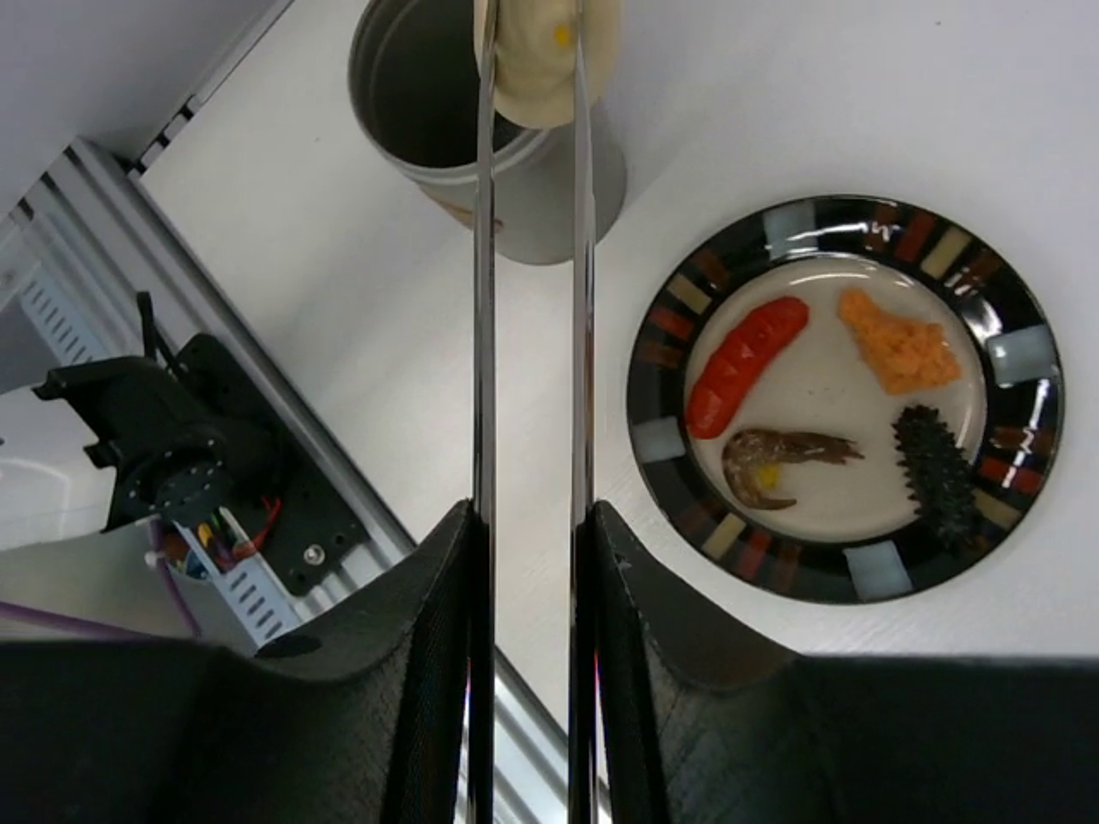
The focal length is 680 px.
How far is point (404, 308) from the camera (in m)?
0.459
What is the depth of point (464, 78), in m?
0.362
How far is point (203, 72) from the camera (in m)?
0.533
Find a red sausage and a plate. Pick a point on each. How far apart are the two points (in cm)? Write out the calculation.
Red sausage: at (773, 325), depth ~ 36.8 cm
Plate: at (849, 545), depth ~ 36.9 cm
Offset in the image plane ~ 12.8 cm
Depth offset = 36.9 - 36.8 = 0.1 cm
Straight-line distance = sqrt(offset in the image plane**2 + depth offset**2) = sqrt(12.8**2 + 0.1**2) = 12.8 cm
